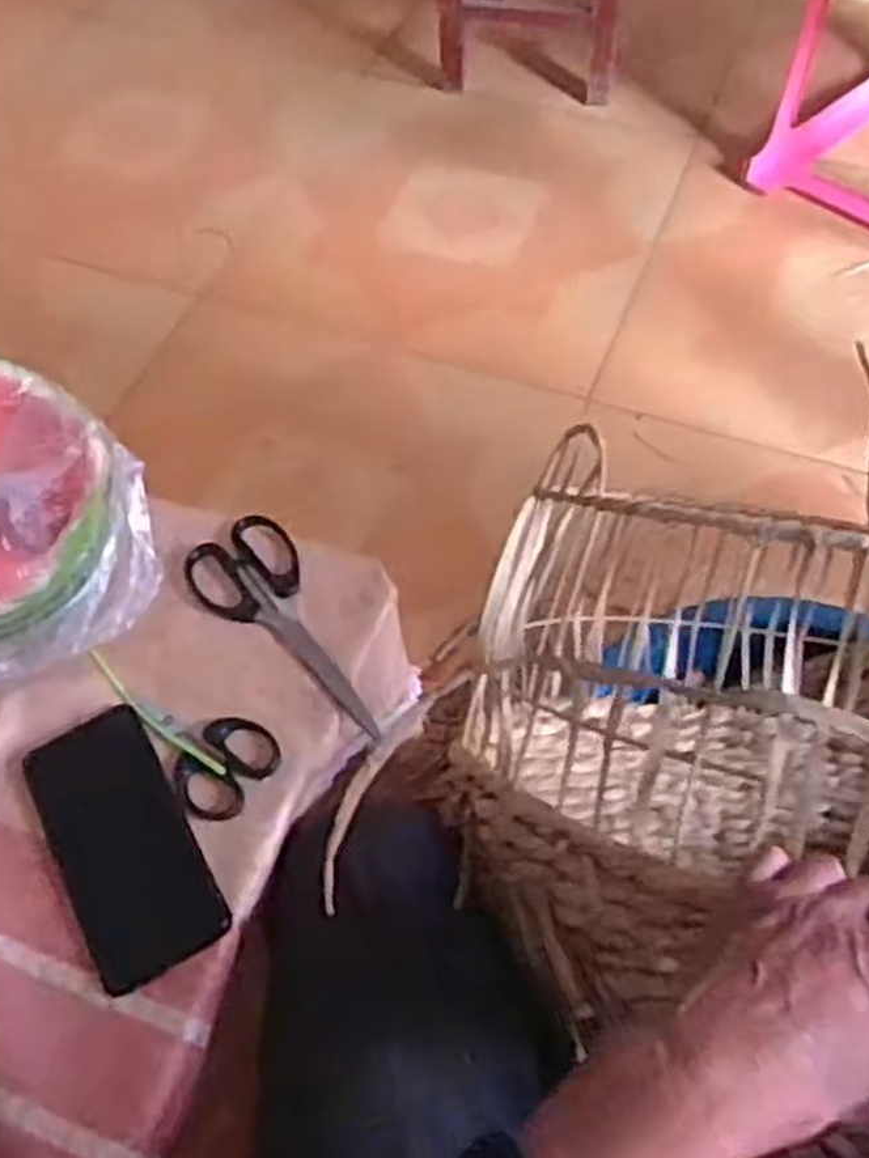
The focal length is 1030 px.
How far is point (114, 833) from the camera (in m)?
0.61
